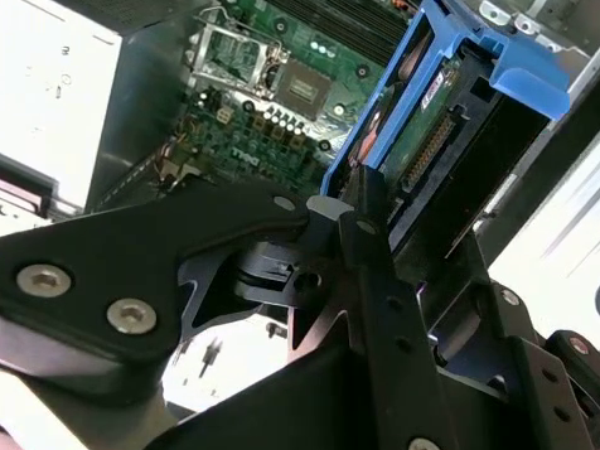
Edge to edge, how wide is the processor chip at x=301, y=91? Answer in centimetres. It's about 4.0 cm across.
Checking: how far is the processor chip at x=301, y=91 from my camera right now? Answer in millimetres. Its depth is about 428 mm.
